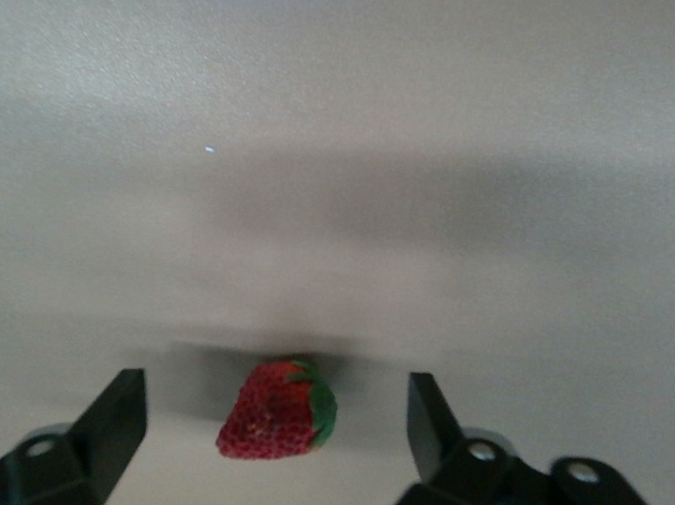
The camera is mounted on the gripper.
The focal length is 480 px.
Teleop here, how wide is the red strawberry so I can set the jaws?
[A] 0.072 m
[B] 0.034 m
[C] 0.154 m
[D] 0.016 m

B

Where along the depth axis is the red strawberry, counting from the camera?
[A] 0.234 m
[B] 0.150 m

B

